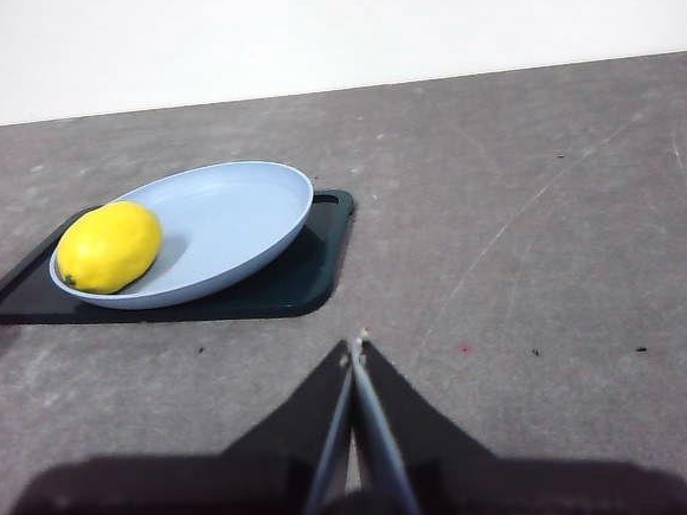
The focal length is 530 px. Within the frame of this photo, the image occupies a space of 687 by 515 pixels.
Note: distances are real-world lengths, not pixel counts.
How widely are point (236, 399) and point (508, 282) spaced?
18.3cm

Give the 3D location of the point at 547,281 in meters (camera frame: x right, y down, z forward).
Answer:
(0.129, 0.015, 0.336)

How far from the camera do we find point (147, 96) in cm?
81.5

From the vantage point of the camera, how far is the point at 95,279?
35.7cm

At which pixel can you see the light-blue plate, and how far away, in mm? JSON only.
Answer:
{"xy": [232, 217], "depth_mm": 447}

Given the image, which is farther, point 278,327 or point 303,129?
point 303,129

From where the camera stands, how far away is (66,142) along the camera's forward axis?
2.436ft

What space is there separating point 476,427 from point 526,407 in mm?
27

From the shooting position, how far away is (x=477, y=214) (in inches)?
16.37

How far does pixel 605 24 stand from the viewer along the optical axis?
0.665 meters

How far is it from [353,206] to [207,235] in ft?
0.405

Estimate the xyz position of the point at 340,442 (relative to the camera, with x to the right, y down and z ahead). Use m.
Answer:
(-0.001, 0.035, 0.102)

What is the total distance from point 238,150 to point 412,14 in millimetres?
297

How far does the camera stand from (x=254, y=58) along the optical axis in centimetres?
76.0

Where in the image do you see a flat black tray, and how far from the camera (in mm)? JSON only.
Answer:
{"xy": [309, 279], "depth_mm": 369}

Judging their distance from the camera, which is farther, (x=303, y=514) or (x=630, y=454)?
(x=630, y=454)

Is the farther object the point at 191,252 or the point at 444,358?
the point at 191,252

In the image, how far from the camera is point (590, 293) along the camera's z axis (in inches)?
12.64

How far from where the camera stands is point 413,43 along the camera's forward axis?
2.346 feet

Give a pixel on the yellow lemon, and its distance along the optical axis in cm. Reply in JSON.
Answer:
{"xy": [108, 244], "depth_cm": 35.9}
